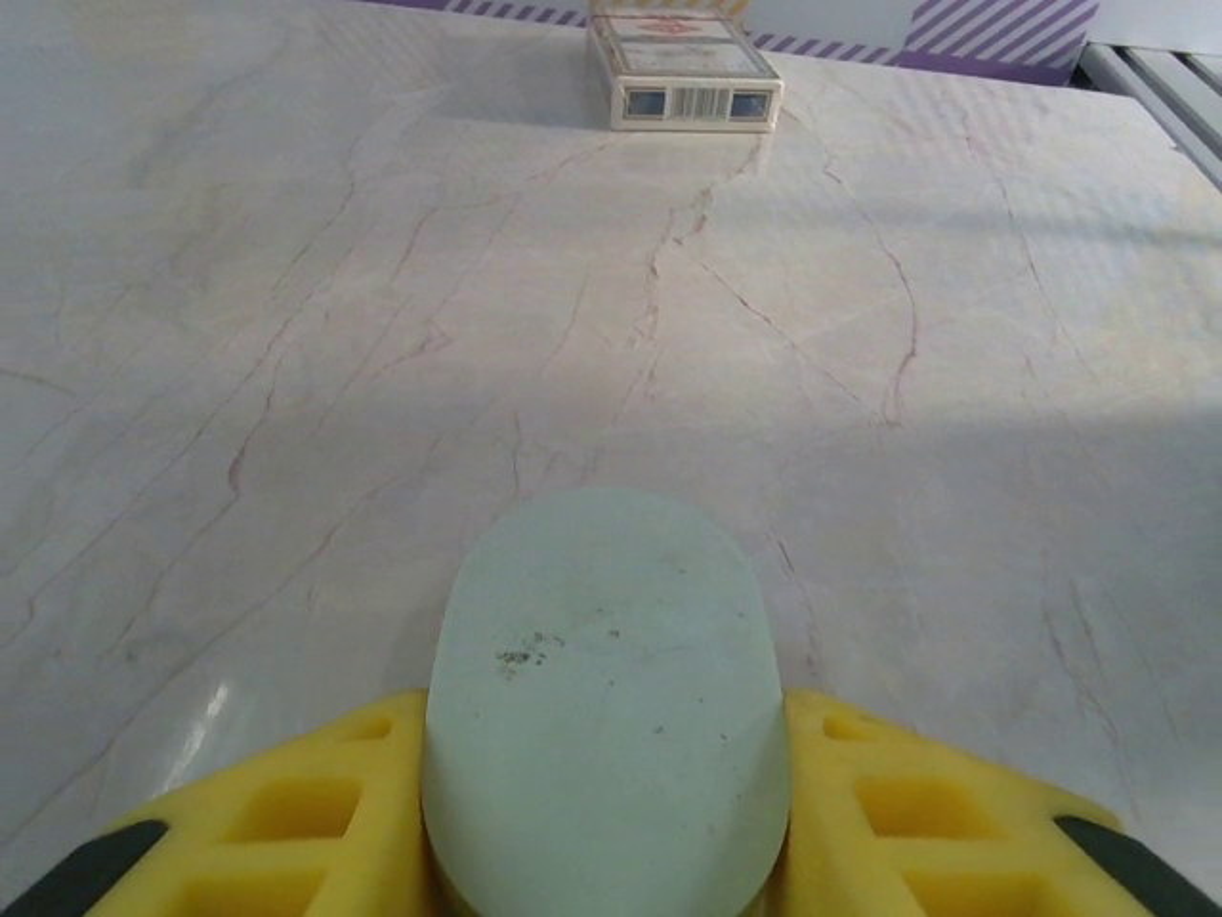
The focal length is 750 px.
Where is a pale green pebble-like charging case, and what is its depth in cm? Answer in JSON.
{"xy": [604, 669], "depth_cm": 8.3}
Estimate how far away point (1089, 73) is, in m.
0.38
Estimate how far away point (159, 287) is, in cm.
18.0
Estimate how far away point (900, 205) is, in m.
0.23
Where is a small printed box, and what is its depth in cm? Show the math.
Location: (682, 77)
Endpoints: (601, 64), (771, 68)
Size in pixels = √((771 - 601)² + (68 - 64)²) = 170 px
Real size ≈ 6.1 cm
Distance from the camera = focal length · real size / size in pixels = 750 · 6.1 / 170 = 26.9 cm
